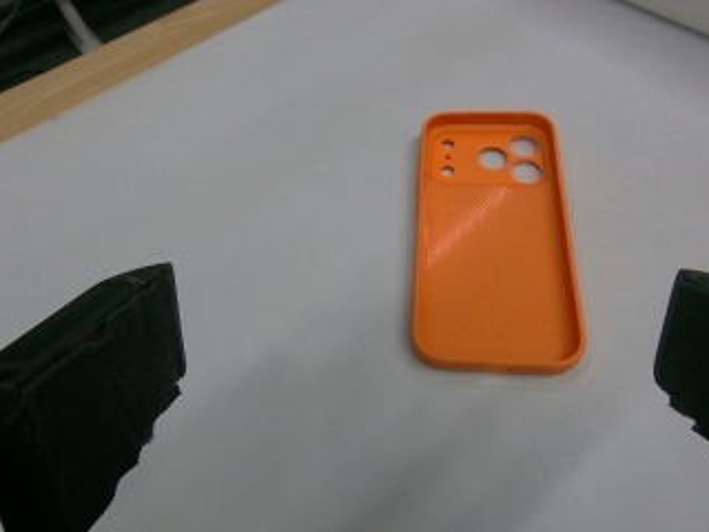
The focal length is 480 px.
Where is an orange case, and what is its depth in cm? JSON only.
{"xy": [497, 293], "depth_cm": 23.1}
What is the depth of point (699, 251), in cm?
23.7
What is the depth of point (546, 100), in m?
0.30
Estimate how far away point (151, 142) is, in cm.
30.7
